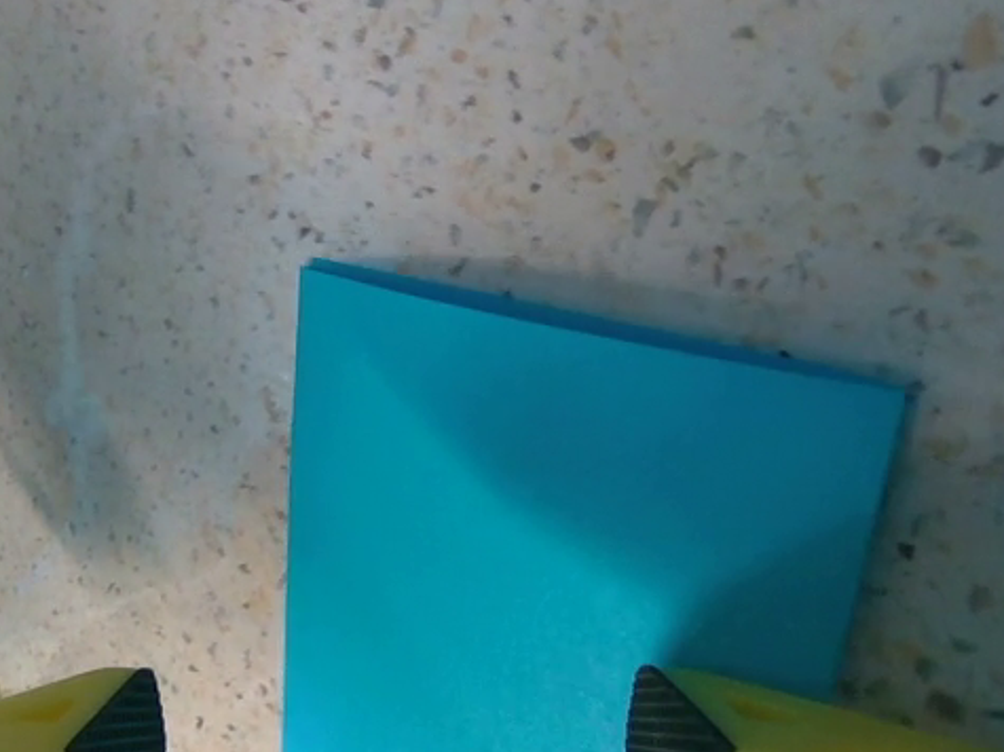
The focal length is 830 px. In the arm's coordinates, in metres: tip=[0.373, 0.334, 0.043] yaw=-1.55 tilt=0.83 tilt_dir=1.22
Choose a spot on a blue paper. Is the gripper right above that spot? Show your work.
Blue paper: pixel (546, 499)
Spot straight below the gripper: (531, 634)
Offset right in the picture ≈ 0.001 m
Offset up in the picture ≈ 0.019 m
Picture right, in the arm's axes = (cos(yaw), sin(yaw)) = (cos(-1.55), sin(-1.55)) = (0.021, -1.000)
Picture up, in the arm's axes = (-sin(yaw), cos(yaw)) = (1.000, 0.021)
Move = offset right × picture right + offset up × picture up = 0.001 × (0.021, -1.000) + 0.019 × (1.000, 0.021) = (0.019, -0.001) m
New position = tip + move = (0.373, 0.334) + (0.019, -0.001) = (0.392, 0.333) m
Length of the move = √(0.019² + (-0.001)²) = 0.019 m
Lined up (within 0.02 m)? 0.019 < 0.02, so yes
